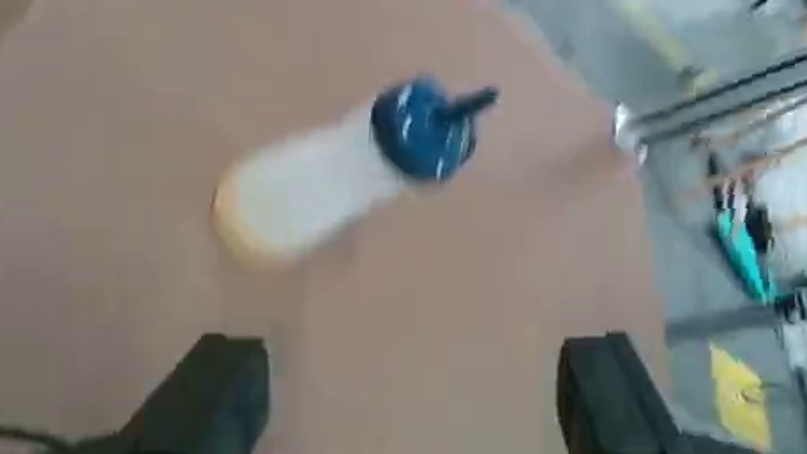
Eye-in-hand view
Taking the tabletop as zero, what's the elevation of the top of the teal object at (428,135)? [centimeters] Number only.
17.3

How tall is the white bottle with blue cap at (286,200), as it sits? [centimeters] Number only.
16.8

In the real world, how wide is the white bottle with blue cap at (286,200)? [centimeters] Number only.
5.0

